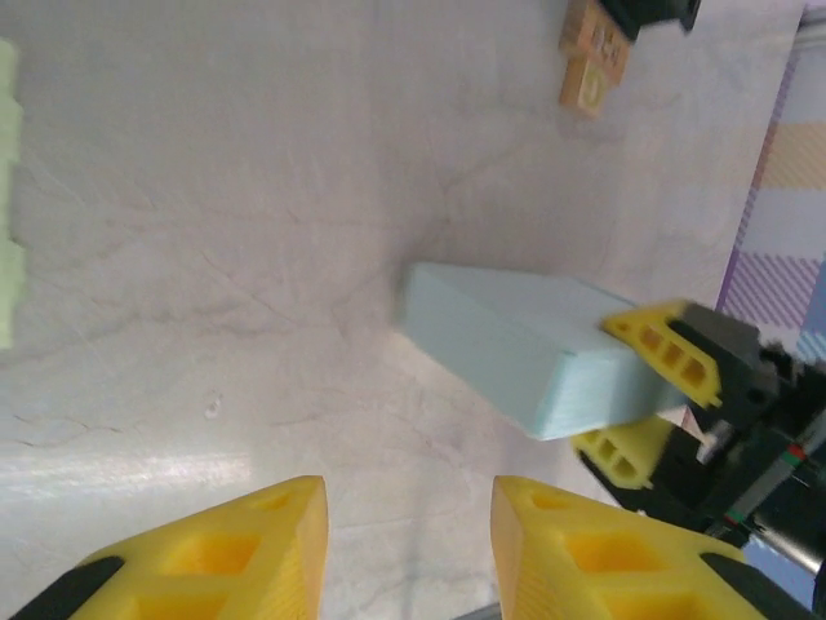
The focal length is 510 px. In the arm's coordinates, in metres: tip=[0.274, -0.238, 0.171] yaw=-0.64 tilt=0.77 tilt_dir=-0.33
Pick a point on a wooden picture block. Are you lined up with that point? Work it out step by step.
Wooden picture block: at (586, 84)
Where the gripper would land if lowered vertically: (150, 335)
Gap right in the image ≈ 0.272 m
Gap up in the image ≈ 0.122 m
Image right, in the arm's axes = (cos(yaw), sin(yaw)) = (cos(-0.64), sin(-0.64)) = (0.802, -0.597)
Image up, in the arm's axes = (-sin(yaw), cos(yaw)) = (0.597, 0.802)
Move = gap right * image right + gap up * image up = 0.272 * (0.802, -0.597) + 0.122 * (0.597, 0.802) = (0.291, -0.065) m
Target = tip + move = (0.274, -0.238) + (0.291, -0.065) = (0.565, -0.303) m
Length of the move = sqrt(0.291^2 + (-0.065)^2) = 0.298 m
Lined up (within 0.02 m)? 0.298 >= 0.02, so no
